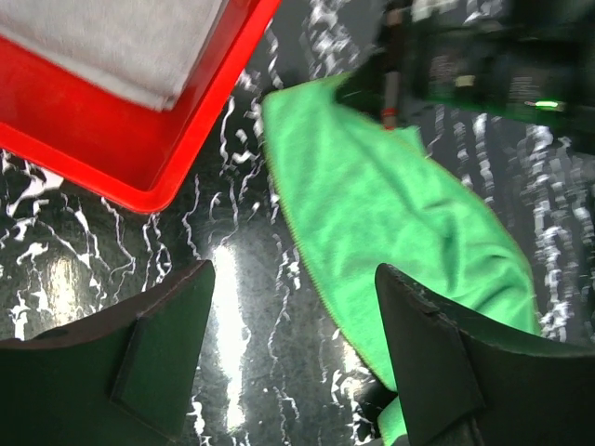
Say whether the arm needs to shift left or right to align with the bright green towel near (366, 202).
Right, that's it.
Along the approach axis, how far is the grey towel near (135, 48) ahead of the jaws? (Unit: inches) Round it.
Close to 8 in.
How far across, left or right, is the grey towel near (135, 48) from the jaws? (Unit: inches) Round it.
Close to 5 in left.
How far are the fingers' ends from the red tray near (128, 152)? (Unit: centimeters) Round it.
About 22 cm straight-line.
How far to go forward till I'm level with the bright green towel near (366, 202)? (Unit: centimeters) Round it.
About 19 cm, forward only.
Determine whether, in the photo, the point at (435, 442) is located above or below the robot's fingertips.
In the photo, the point at (435, 442) is below the robot's fingertips.
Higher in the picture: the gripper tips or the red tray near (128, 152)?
The red tray near (128, 152) is higher in the picture.
